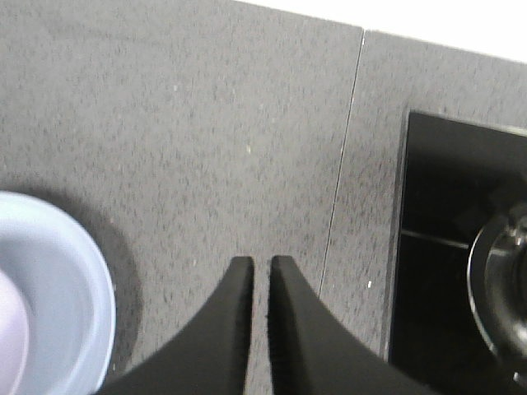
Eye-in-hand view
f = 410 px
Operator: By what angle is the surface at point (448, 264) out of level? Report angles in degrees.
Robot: 2
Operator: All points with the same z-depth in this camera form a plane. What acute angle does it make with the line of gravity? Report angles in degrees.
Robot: 66
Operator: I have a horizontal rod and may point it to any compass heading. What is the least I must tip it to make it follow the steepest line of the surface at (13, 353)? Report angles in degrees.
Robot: 2
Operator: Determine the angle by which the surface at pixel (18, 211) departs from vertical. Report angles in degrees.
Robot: 54
